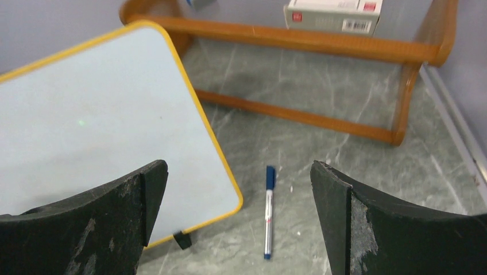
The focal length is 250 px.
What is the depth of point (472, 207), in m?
0.340
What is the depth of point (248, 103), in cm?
47.9
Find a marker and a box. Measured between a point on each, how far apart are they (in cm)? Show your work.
Marker: pixel (268, 212), depth: about 38.1 cm
Box: pixel (333, 14), depth: about 30.6 cm
Gap in the image plane: about 27.7 cm
Depth gap = 38.1 - 30.6 = 7.5 cm
Total distance = sqrt(gap in the image plane^2 + depth gap^2) = sqrt(27.7^2 + 7.5^2) = 28.7 cm
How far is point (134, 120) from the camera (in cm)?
30.9
